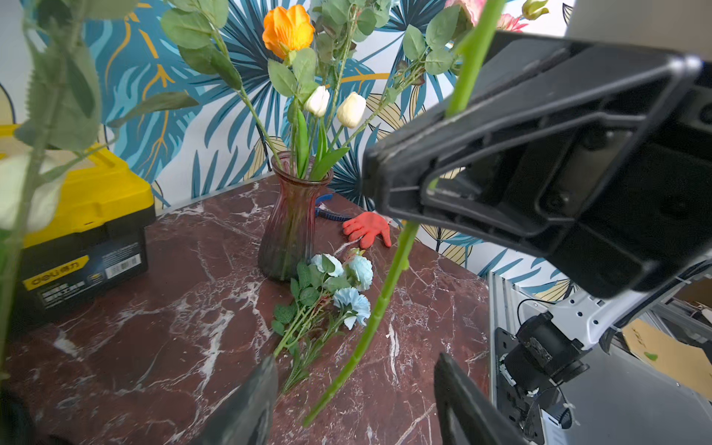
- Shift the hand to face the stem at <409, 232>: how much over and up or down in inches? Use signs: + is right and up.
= (0.7, 1.8)
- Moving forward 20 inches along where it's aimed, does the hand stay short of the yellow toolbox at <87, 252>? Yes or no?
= No.
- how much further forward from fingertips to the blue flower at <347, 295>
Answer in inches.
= 10.7
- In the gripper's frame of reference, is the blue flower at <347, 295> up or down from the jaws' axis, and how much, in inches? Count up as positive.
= -8.5
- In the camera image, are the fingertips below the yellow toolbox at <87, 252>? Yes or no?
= Yes.
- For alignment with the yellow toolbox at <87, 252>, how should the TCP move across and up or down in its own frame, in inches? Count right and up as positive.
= (-13.3, -3.4)
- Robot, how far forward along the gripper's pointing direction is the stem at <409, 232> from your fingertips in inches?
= 0.6
